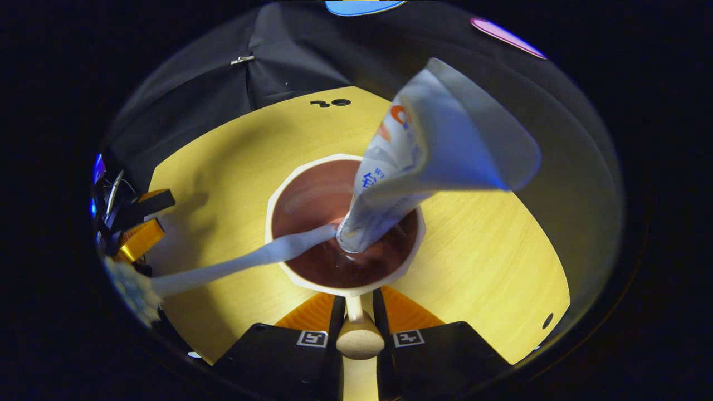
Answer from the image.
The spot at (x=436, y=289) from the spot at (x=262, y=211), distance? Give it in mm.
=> 257 millimetres.
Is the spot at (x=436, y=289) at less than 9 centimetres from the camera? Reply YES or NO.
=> NO.
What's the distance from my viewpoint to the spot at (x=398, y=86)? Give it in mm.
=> 361 millimetres.
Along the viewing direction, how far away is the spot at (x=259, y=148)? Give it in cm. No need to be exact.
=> 31 centimetres.
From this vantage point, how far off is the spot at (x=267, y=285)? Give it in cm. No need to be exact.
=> 17 centimetres.
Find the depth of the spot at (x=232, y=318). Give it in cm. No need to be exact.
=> 14 centimetres.
